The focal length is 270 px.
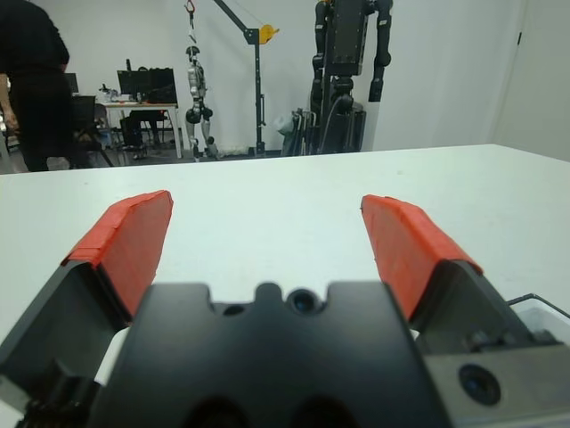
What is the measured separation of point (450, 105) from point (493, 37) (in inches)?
24.87

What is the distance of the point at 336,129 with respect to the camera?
1663 mm

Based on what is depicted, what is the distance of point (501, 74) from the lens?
7.869 feet

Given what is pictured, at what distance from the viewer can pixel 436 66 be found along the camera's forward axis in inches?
91.11

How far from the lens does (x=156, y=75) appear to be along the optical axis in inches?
110.97

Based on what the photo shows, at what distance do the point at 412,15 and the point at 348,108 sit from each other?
1.316 meters

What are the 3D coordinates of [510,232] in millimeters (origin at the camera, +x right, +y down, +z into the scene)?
(311, 10, 338)

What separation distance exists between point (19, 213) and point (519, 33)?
3.611m

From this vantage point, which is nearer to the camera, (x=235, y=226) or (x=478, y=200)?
(x=235, y=226)

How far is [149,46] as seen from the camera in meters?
2.845

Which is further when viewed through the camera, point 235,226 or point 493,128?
point 493,128

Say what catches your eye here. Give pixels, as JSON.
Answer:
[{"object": "person", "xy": [31, 80]}]

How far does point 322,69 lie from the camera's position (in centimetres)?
155.3

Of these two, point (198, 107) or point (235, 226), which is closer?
point (235, 226)

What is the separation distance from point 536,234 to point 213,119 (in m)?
2.363

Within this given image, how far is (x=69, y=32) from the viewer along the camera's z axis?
2.714m

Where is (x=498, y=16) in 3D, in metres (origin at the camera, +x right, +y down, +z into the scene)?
(1.966, -1.770, 2.177)

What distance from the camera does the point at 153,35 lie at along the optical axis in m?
2.798
